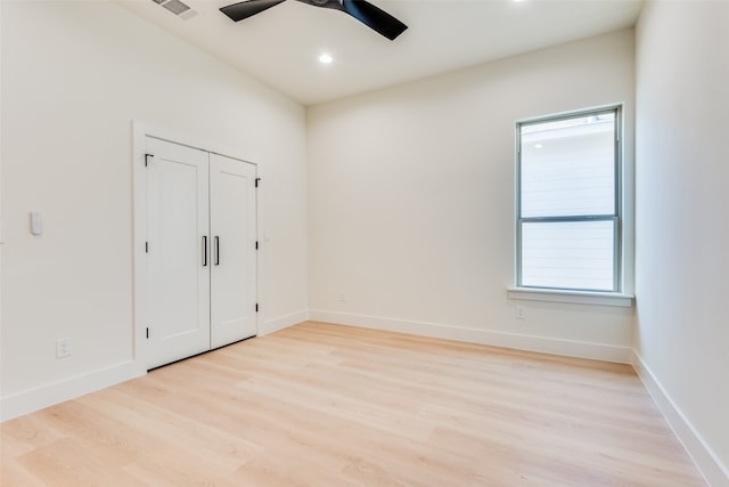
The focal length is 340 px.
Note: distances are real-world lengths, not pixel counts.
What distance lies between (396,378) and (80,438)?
82.8 inches

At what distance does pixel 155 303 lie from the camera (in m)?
3.04

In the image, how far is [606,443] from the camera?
1.92 metres

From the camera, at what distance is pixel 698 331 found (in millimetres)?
1755

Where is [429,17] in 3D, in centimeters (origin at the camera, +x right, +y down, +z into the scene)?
(56, -194, 294)

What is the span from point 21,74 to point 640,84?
15.3ft

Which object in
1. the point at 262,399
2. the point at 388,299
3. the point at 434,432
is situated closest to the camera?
the point at 434,432

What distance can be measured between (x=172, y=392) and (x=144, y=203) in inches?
62.1

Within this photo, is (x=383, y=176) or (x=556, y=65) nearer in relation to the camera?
(x=556, y=65)

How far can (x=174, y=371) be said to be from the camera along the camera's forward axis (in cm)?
301

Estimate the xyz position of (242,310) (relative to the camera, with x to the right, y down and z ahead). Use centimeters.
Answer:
(-140, 77, 390)

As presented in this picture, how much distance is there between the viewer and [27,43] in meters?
2.30

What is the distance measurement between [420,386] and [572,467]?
1.13 m

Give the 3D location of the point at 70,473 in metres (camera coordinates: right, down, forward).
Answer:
(-1.45, 1.14, 1.69)

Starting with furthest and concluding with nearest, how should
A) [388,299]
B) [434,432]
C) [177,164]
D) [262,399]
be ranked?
[388,299]
[177,164]
[262,399]
[434,432]

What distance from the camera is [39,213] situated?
2.34m

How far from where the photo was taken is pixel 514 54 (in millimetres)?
3520

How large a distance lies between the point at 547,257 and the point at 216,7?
379 centimetres

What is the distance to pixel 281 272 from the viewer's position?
4.46 meters

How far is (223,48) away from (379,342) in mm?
3465

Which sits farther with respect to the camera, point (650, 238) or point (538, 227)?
point (538, 227)

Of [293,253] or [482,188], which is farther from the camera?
[293,253]

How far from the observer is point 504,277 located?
142 inches
